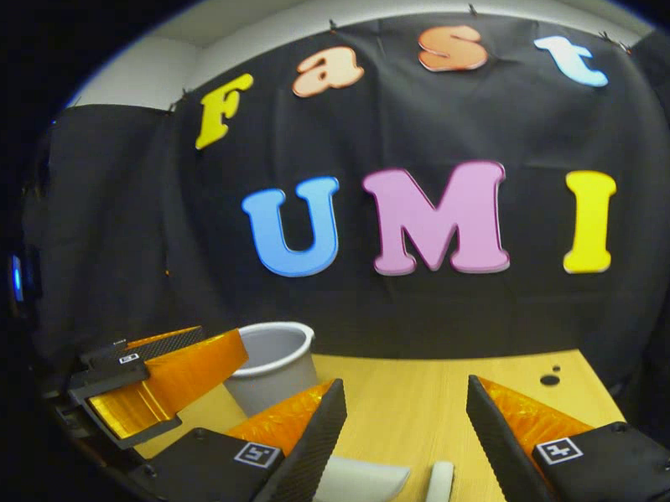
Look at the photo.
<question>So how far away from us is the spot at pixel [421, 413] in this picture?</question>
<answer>18.4 in</answer>
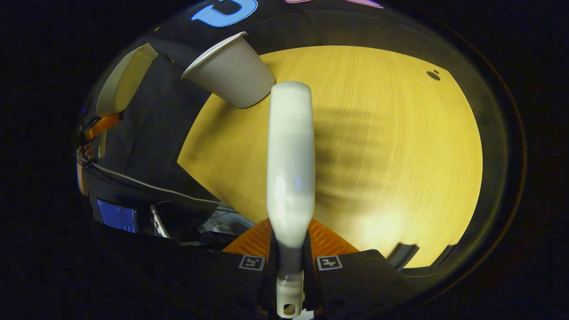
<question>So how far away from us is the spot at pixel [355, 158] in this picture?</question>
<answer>9.5 in</answer>
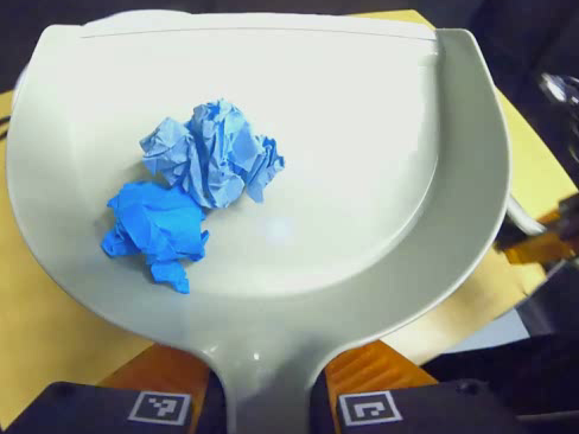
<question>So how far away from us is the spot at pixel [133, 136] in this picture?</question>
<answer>5.6 in</answer>
